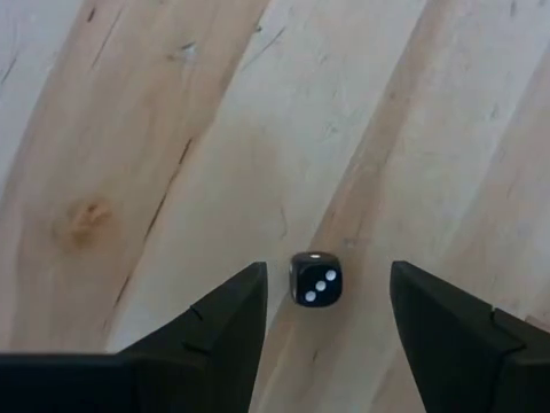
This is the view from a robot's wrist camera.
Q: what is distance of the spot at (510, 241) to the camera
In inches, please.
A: 5.2 inches
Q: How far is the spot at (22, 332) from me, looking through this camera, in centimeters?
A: 11.1 centimeters
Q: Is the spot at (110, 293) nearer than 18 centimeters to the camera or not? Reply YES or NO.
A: YES
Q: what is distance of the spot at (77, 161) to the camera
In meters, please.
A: 0.107 meters
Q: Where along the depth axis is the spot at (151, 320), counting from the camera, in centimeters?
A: 11.6 centimeters
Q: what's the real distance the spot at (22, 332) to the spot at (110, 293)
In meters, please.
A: 0.026 meters
